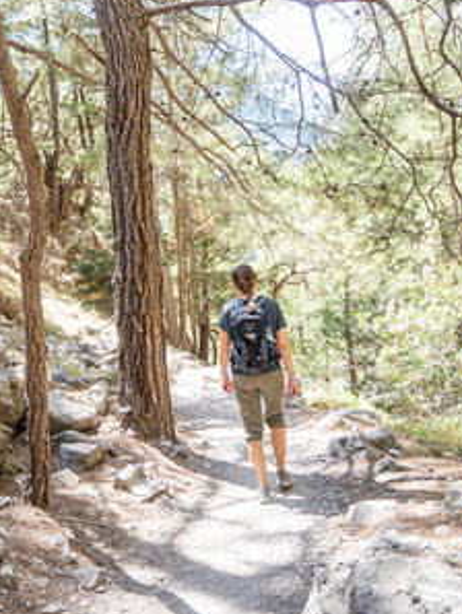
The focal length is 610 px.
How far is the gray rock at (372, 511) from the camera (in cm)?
367.4
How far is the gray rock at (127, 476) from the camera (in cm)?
501.2
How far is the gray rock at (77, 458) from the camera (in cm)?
517.6
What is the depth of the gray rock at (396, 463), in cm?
474.2
